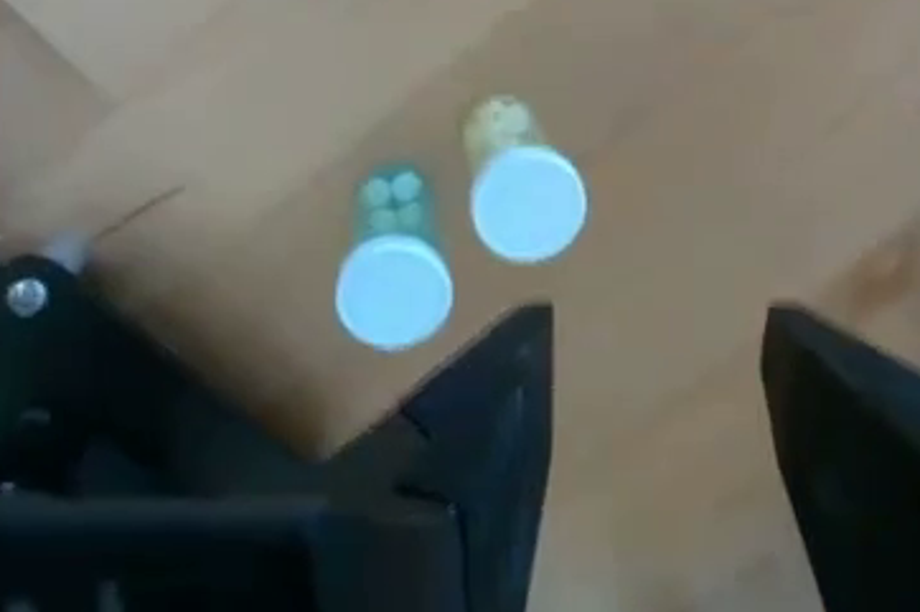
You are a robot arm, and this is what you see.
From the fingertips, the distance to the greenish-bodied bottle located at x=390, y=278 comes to 98 millimeters.
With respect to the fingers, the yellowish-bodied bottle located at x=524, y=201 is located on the left.
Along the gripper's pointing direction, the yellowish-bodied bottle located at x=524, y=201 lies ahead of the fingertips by 73 millimeters.
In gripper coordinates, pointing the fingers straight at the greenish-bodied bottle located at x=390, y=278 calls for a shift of 54 millimeters left and 26 millimeters down.
